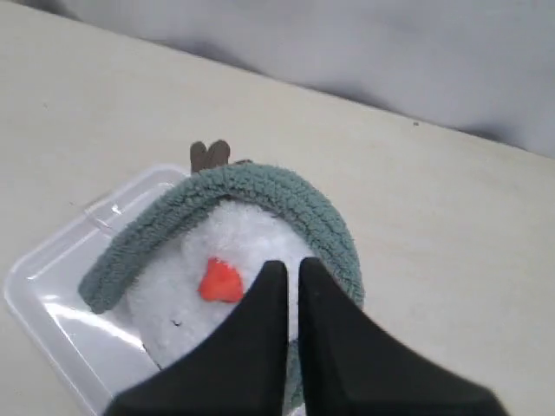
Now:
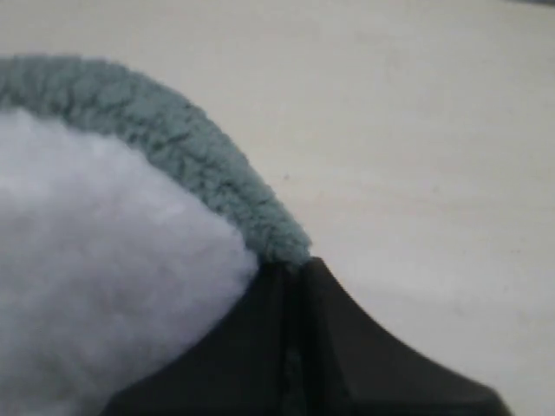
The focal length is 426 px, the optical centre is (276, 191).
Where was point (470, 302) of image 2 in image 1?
[419, 311]
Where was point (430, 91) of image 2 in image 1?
[405, 189]
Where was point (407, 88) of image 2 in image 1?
[392, 186]
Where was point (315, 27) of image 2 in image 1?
[342, 145]
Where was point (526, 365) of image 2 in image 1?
[449, 351]
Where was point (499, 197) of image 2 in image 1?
[441, 254]
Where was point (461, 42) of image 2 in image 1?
[425, 163]
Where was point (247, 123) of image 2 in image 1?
hidden
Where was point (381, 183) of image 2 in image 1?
[373, 238]
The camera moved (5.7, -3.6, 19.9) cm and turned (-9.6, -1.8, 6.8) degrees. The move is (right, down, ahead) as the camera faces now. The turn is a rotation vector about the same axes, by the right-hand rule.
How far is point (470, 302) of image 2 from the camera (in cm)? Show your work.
In image 1: (419, 311)
Lens distortion: small
Without the rotation = (419, 311) rotated by (9.6, 1.8, -6.8) degrees = (439, 220)
Parallax in y = 220 - 302 = -82 px
Pixels from centre = 220 - 191 = 29 px
Depth = (focal length * move down - pixels from centre * move ahead) / parallax = (426 * (-3.6) - 29 * 19.9) / (-82) = (-1533.6 - 577.1) / (-82) = -2110.7 / (-82) = 25.7 cm
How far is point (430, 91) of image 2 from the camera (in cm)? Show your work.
In image 1: (405, 189)
Lens distortion: small
Without the rotation = (405, 189) rotated by (9.6, 1.8, -6.8) degrees = (417, 100)
Parallax in x = 417 - 430 = -13 px
Pixels from centre = 417 - 276 = 141 px
Depth = (focal length * move right - pixels from centre * move ahead) / parallax = (426 * 5.7 - 141 * 19.9) / (-13) = (2428.2 - 2805.9) / (-13) = -377.7 / (-13) = 29.1 cm
